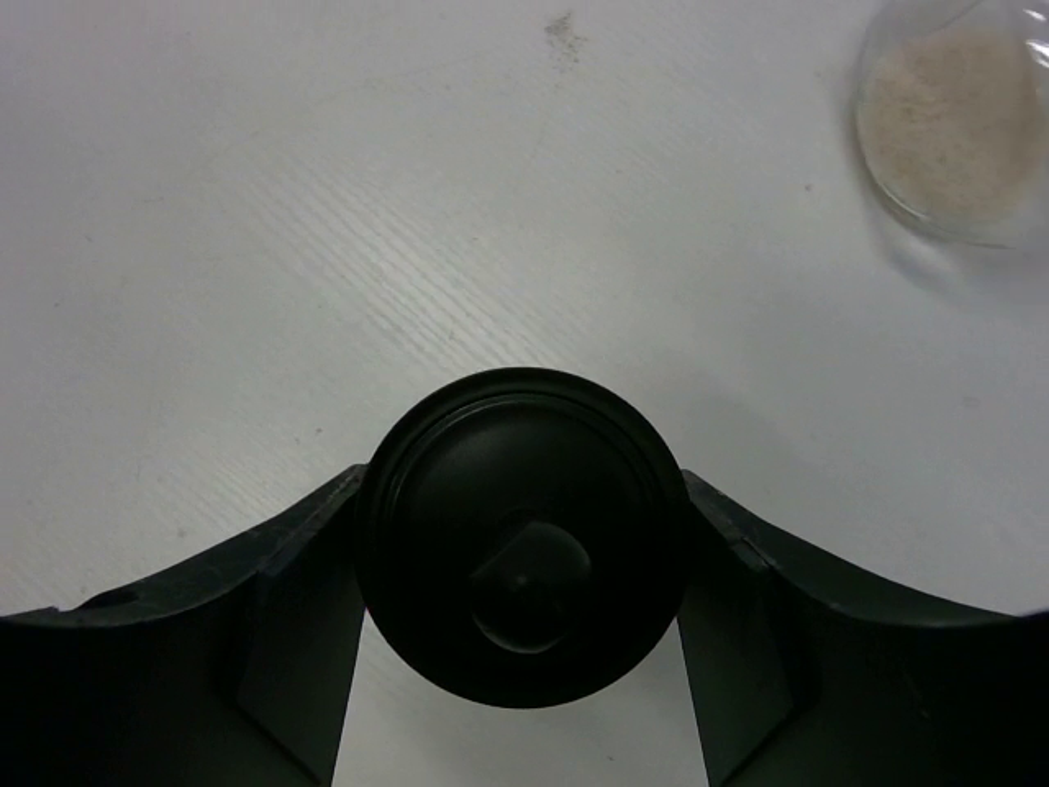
Please work out how wide the black-capped jar at (522,566) is. A rough figure will do.
Answer:
6 cm.
At what distance from the camera does the silver-rimmed jar at (958,118) appear? A rough figure will do.
Answer:
24 cm.
